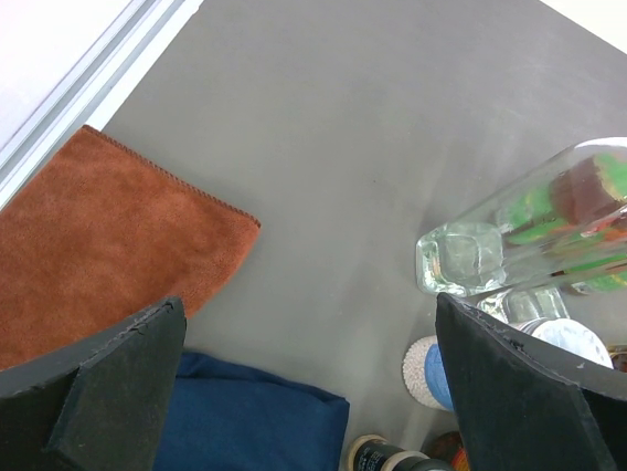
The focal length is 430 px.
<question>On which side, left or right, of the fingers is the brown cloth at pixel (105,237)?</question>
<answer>To bring the tool in line with the brown cloth, nudge it left.</answer>
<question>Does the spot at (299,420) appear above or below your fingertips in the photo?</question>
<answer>The spot at (299,420) appears below the fingertips in the photo.</answer>
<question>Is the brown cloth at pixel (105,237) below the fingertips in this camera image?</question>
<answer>No.</answer>
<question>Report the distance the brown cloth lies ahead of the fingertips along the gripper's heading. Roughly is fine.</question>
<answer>In the pointing direction, the distance still to close between the jaws and the brown cloth is 133 millimeters.</answer>
